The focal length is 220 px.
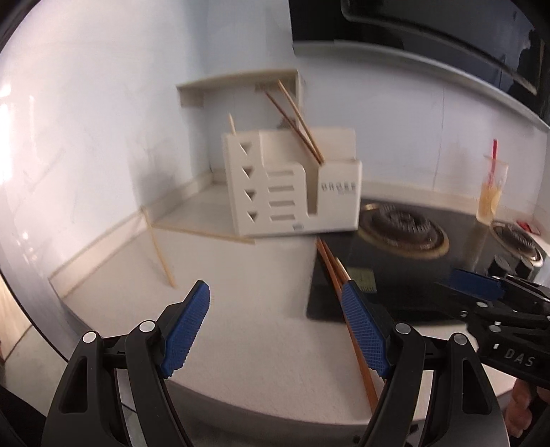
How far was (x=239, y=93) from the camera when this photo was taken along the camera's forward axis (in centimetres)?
52.8

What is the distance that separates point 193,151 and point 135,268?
1.252ft

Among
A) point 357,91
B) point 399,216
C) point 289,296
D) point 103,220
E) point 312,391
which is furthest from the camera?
point 357,91

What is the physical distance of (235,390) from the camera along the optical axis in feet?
0.464

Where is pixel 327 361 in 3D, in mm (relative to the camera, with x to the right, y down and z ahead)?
(48, 126, 167)

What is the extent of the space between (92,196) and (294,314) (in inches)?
14.03

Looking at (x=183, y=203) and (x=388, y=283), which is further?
(x=183, y=203)

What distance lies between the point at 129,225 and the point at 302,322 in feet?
1.161

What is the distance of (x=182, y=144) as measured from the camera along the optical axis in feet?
1.636

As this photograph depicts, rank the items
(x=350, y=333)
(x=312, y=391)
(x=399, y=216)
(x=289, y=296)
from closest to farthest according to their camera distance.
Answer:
(x=312, y=391) → (x=350, y=333) → (x=289, y=296) → (x=399, y=216)

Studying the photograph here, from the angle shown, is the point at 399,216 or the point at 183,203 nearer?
the point at 399,216

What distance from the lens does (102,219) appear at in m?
0.294

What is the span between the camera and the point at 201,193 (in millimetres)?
572

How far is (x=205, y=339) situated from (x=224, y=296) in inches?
2.53

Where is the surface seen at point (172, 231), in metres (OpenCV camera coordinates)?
(-0.195, 0.014, 0.384)

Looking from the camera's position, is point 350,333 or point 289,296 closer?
point 350,333

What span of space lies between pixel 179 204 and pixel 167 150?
13.8 centimetres

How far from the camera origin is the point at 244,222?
343 millimetres

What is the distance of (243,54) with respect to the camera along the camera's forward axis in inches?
18.64

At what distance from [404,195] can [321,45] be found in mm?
452

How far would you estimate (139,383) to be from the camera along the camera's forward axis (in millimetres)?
41

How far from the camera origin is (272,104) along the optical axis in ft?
1.733

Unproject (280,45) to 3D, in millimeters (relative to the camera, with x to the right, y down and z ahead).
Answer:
(14, -478, 444)
